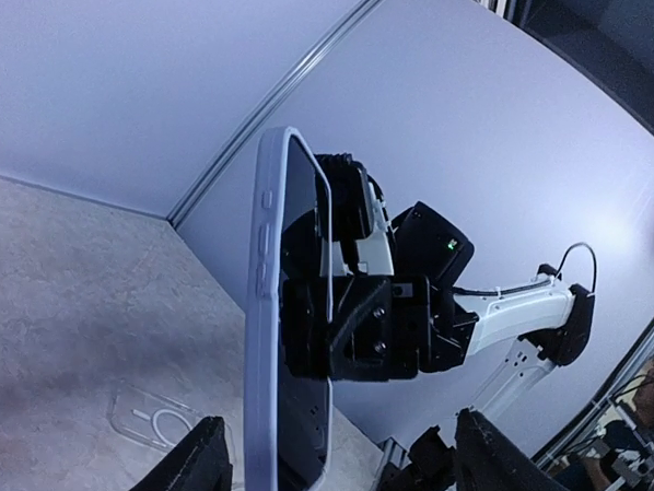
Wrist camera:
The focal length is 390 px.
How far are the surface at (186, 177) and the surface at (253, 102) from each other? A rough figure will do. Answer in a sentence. Measured in 3D, the distance from the surface at (186, 177) to the surface at (253, 102) is 10 inches.
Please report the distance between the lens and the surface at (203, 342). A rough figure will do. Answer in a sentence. Looking through the camera, the surface at (203, 342) is about 23 inches away.
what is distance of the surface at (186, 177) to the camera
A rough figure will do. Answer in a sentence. The distance between the lens and the surface at (186, 177) is 35 inches.
